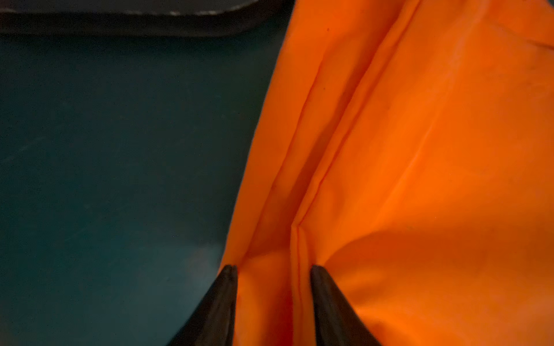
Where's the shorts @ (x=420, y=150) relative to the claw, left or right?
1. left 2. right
2
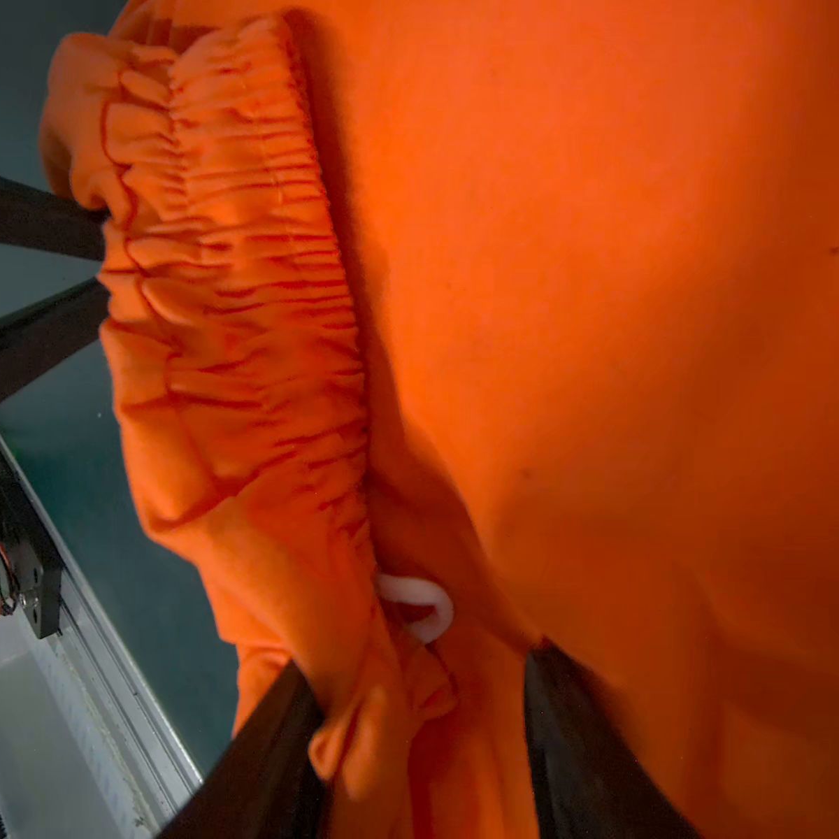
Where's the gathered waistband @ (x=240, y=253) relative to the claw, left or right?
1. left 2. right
1
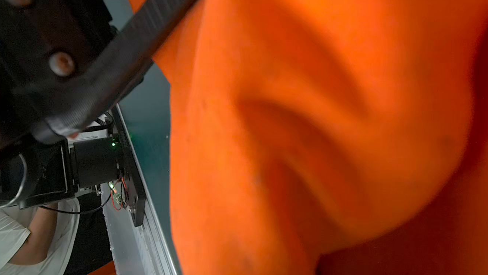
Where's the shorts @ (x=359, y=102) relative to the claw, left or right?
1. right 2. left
1
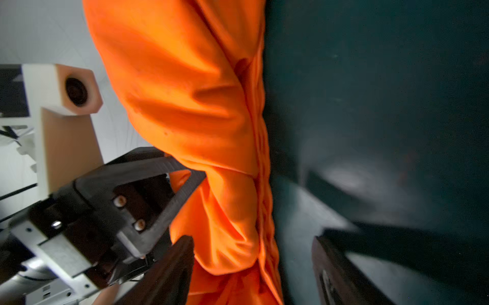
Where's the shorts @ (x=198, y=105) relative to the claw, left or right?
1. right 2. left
2
